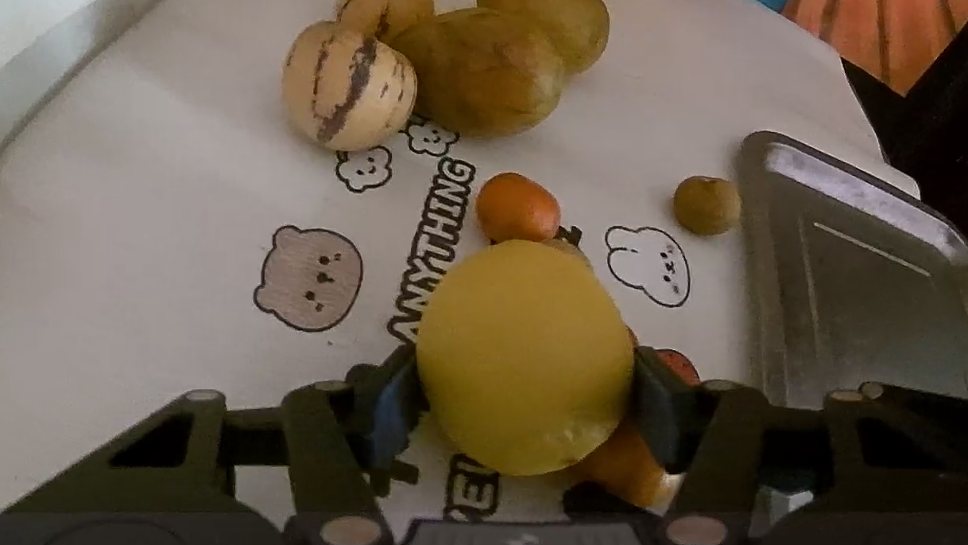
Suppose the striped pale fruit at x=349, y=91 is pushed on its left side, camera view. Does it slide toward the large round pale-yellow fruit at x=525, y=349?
yes

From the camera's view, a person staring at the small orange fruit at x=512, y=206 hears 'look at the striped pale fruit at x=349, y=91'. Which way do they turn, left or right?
left

